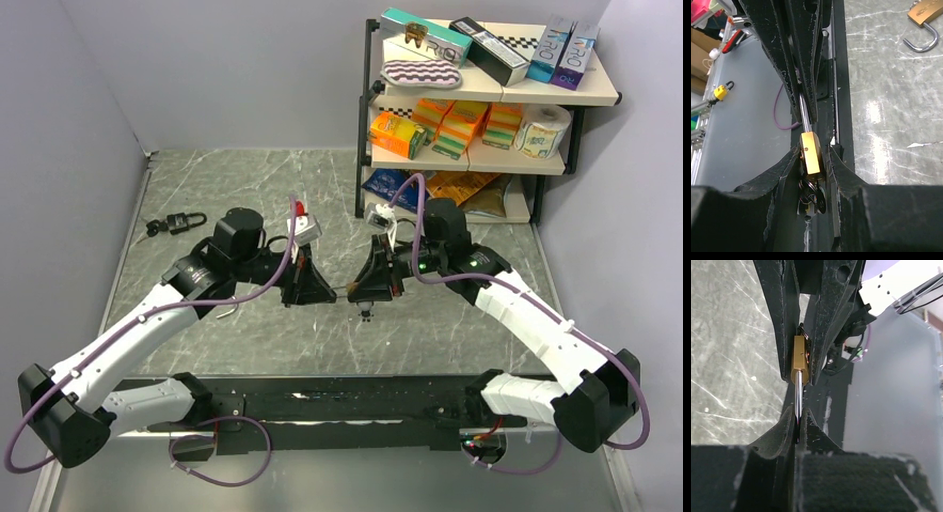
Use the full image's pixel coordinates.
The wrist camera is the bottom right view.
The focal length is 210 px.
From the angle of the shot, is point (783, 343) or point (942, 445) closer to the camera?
point (783, 343)

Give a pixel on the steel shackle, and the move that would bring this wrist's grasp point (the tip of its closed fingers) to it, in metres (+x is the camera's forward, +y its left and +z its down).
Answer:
[798,397], offset (-0.017, 0.000, -0.011)

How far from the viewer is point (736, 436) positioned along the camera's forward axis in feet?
1.191

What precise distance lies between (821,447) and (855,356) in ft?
1.654

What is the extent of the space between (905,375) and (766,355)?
0.443 meters

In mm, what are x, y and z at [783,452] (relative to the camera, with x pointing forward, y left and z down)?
(70, 12, 23)

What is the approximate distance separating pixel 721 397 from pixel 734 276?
29.0 cm

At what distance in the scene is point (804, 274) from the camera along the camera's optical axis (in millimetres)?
153

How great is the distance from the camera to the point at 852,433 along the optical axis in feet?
1.588

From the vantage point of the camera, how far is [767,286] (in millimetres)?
120

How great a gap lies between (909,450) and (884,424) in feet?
0.348

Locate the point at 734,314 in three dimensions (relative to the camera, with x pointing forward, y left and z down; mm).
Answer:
(433, 178, -153)

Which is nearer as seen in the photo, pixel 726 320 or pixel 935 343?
pixel 726 320

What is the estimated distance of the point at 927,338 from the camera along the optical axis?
2.609ft

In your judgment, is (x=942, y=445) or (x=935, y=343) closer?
(x=942, y=445)

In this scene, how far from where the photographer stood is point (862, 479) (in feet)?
0.104

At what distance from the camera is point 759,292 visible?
483 millimetres

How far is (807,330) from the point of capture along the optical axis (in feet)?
1.712
